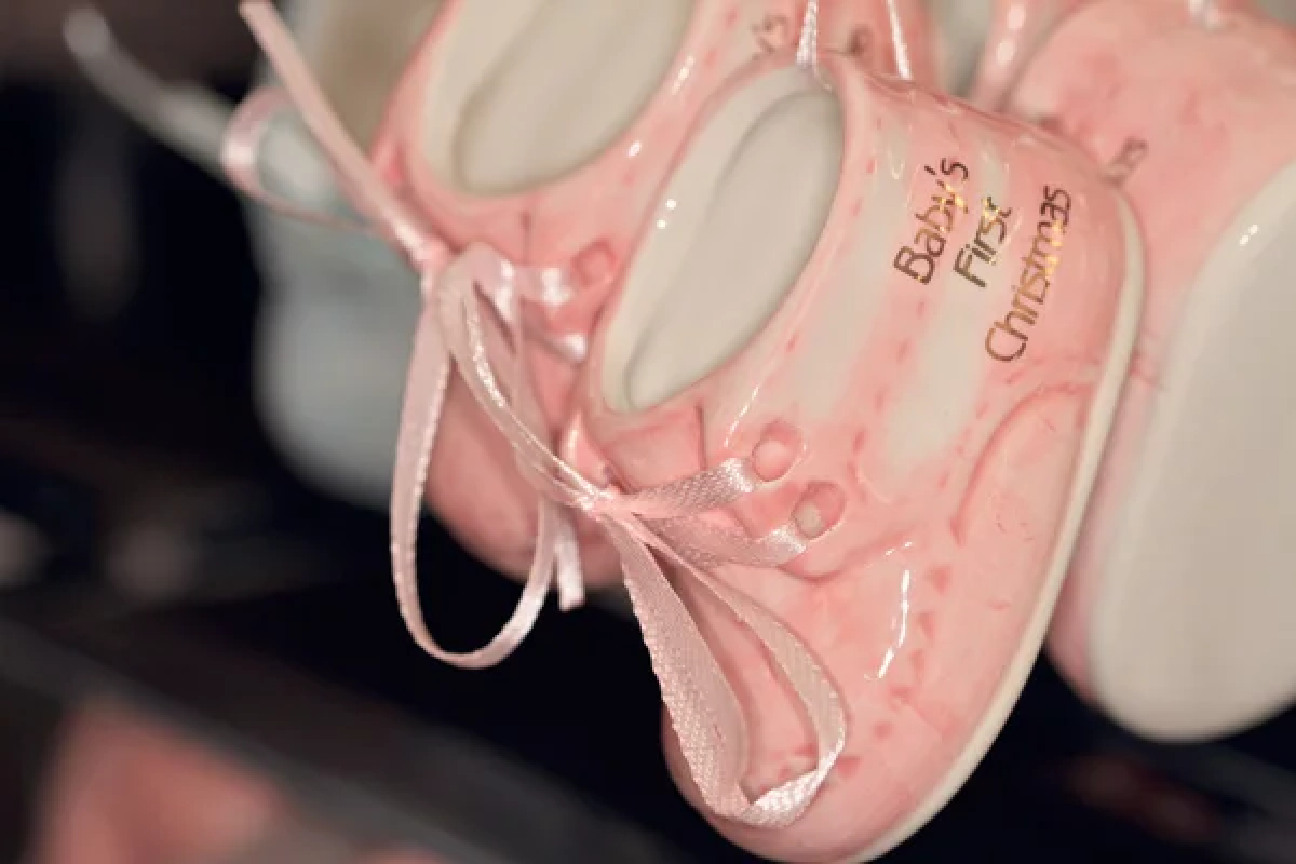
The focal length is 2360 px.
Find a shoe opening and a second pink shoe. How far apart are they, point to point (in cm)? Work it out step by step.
Shoe opening: at (726, 238), depth ~ 20.7 cm
Second pink shoe: at (858, 441), depth ~ 19.8 cm
Gap in the image plane ~ 2.1 cm
Depth gap = 20.7 - 19.8 = 0.9 cm
Total distance = sqrt(gap in the image plane**2 + depth gap**2) = sqrt(2.1**2 + 0.9**2) = 2.3 cm
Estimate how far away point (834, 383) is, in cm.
19.6
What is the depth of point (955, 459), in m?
0.200
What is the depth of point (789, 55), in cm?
20.5
